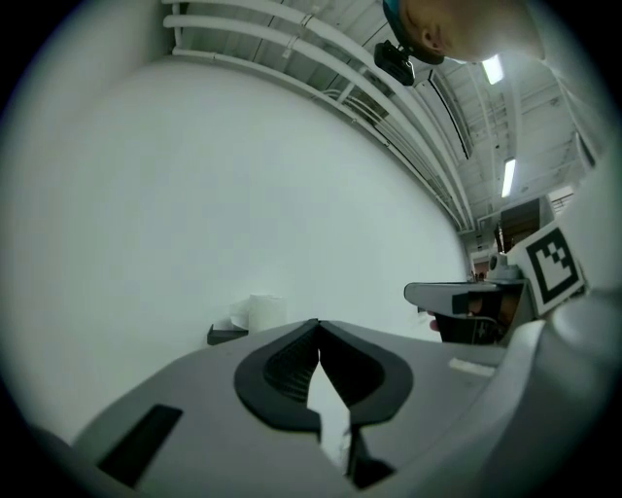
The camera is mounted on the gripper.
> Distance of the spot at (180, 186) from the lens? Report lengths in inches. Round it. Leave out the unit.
13
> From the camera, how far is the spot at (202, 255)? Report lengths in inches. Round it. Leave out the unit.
13
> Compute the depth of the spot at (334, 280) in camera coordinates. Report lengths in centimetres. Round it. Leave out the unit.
53
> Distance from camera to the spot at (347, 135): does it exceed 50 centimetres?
Yes
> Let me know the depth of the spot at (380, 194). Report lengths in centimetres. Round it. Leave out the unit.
88
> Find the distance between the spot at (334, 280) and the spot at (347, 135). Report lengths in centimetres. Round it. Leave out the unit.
102
